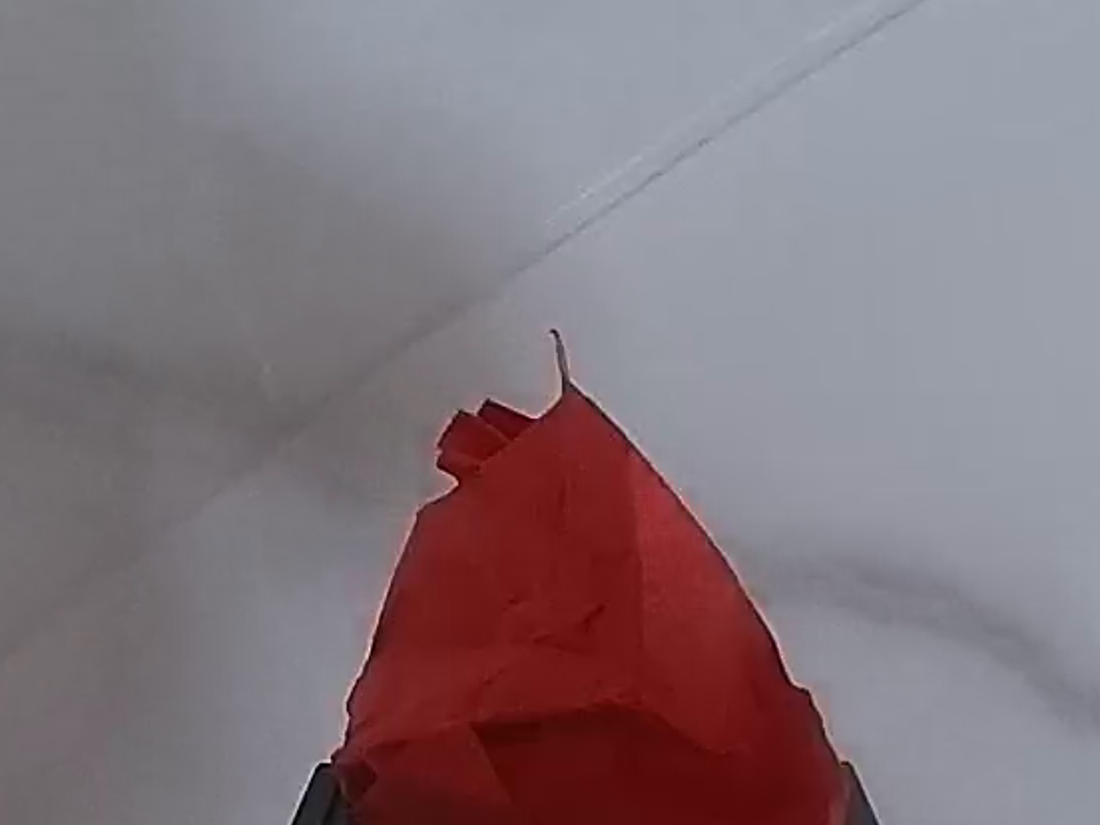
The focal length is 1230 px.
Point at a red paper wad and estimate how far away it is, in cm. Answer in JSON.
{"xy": [594, 786], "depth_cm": 9.8}
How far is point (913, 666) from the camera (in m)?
0.184
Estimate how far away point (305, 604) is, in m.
0.217
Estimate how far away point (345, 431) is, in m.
0.225
